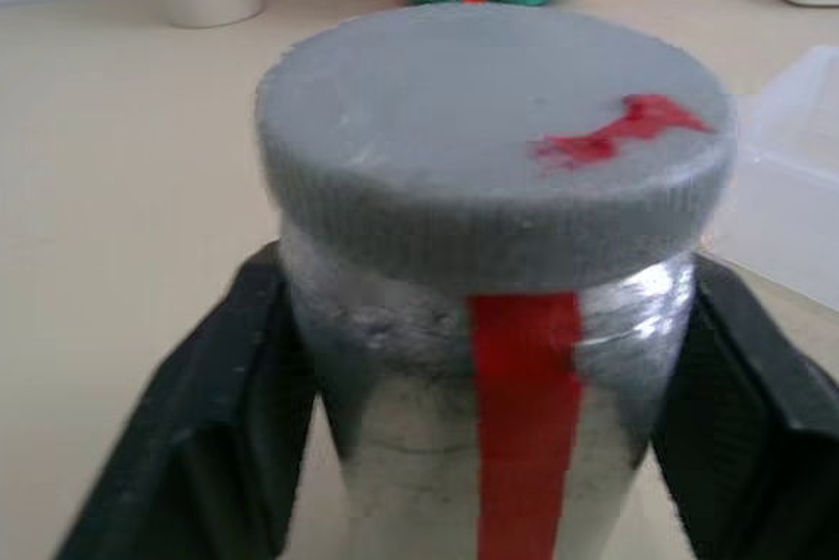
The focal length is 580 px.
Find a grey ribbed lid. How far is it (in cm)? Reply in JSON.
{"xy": [407, 116], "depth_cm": 5.8}
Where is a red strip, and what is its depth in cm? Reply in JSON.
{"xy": [528, 335], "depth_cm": 5.5}
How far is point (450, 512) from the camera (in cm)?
7.0
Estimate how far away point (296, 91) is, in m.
0.06
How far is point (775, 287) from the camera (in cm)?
18.8
